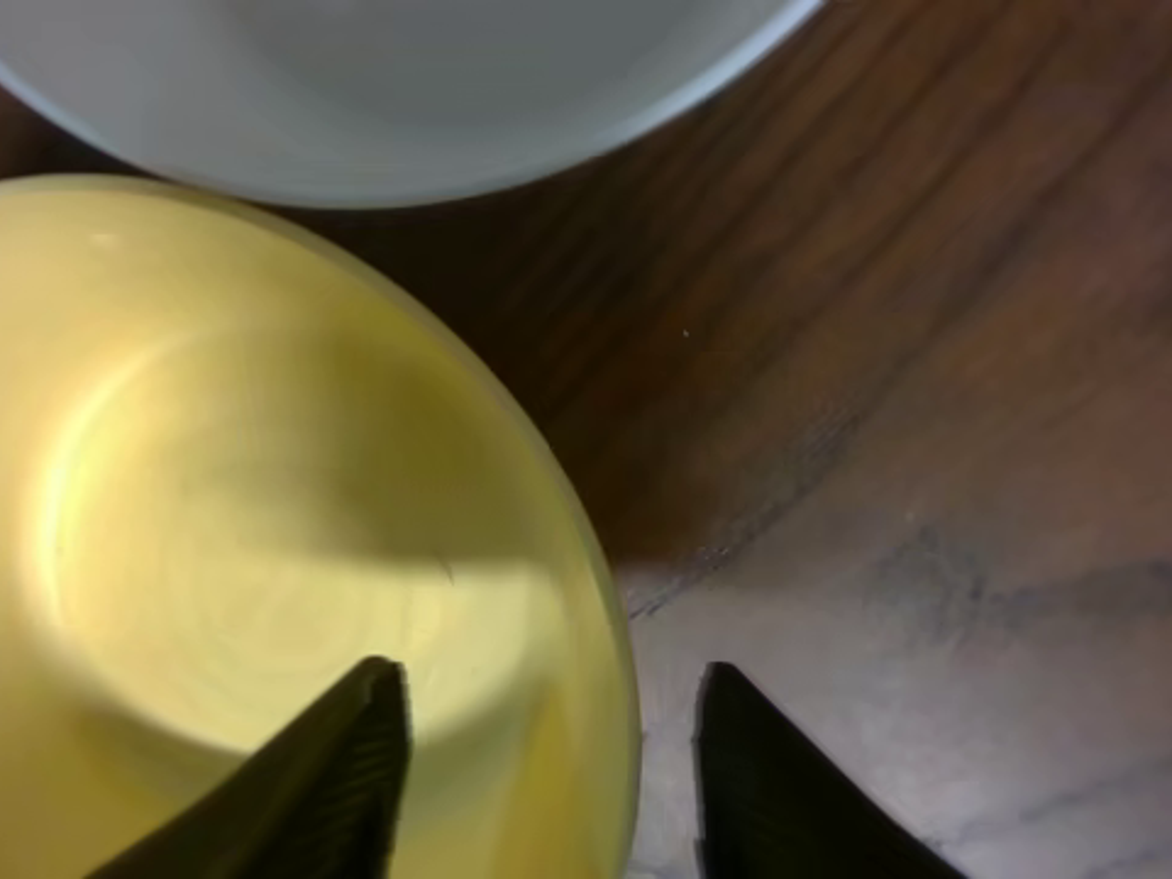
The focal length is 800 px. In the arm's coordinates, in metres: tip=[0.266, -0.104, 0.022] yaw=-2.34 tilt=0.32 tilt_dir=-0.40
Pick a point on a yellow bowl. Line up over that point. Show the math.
Yellow bowl: at (167, 479)
Spot straight below the gripper: (562, 643)
Offset right in the image ≈ -0.068 m
Offset up in the image ≈ 0.022 m
Image right, in the arm's axes = (cos(yaw), sin(yaw)) = (cos(-2.34), sin(-2.34)) = (-0.696, -0.718)
Image up, in the arm's axes = (-sin(yaw), cos(yaw)) = (0.718, -0.696)
Move = offset right × image right + offset up × image up = -0.068 × (-0.696, -0.718) + 0.022 × (0.718, -0.696) = (0.063, 0.034) m
New position = tip + move = (0.266, -0.104) + (0.063, 0.034) = (0.329, -0.070) m
Length of the move = √(0.063² + 0.034²) = 0.072 m
Lined up already (within 0.02 m)? 0.072 ≥ 0.02, so no
